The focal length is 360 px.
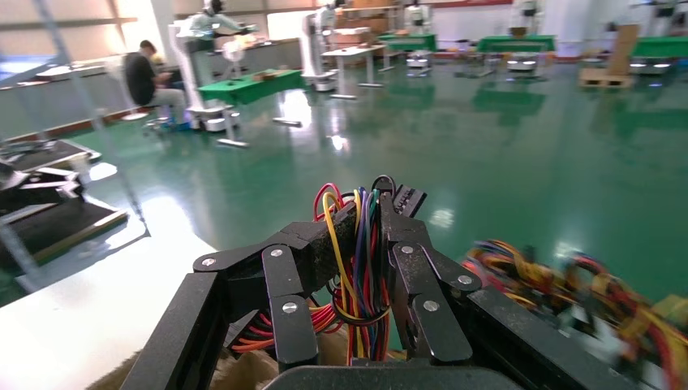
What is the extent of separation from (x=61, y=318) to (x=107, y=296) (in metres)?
0.115

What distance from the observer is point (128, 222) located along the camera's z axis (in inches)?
77.44

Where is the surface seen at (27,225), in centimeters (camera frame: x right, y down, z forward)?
(-172.9, 14.3, 189.6)

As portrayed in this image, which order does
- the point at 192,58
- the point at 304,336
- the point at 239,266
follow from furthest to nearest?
the point at 192,58 > the point at 239,266 > the point at 304,336

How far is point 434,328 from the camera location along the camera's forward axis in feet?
0.267

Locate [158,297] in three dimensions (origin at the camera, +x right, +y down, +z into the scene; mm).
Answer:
(-536, 282, 1002)

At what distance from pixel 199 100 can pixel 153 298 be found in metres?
4.281

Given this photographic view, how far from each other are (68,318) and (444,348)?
1.223 meters

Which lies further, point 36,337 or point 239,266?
point 36,337

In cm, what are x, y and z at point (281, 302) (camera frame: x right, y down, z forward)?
(-1.6, 2.6, 9.0)

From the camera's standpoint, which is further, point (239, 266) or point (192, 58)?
point (192, 58)

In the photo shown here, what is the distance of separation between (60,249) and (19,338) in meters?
0.963

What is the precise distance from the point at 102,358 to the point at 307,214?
1.827m

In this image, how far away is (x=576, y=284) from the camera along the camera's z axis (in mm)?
417

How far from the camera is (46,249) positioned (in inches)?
65.77

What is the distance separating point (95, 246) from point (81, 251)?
6.2 cm

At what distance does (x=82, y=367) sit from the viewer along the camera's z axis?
2.690 ft

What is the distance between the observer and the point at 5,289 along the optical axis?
2077 mm

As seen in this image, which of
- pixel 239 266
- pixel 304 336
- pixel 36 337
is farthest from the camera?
pixel 36 337

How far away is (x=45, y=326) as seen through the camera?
3.096ft

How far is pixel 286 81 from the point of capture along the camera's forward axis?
440.1 centimetres

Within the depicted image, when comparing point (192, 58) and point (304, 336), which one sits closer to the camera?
point (304, 336)

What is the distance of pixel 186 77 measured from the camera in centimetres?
466.2
